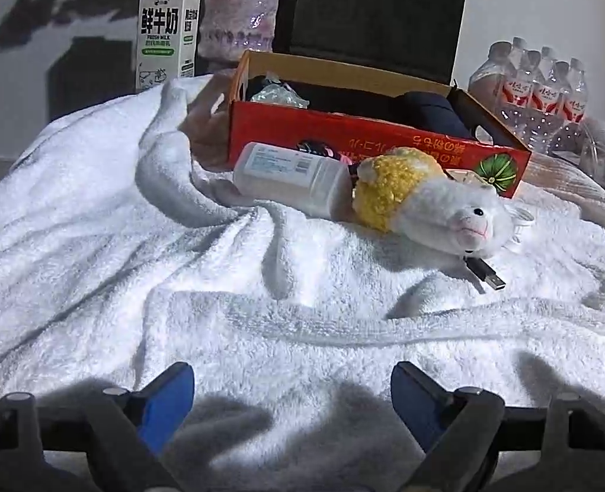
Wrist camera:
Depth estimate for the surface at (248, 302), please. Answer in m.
0.235 metres
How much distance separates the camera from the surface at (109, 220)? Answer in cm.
31.9 centimetres
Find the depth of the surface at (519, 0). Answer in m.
0.619 metres
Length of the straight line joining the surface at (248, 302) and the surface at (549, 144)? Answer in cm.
71.8 centimetres
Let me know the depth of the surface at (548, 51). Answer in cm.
64.8 centimetres
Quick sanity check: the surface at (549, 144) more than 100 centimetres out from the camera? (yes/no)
no
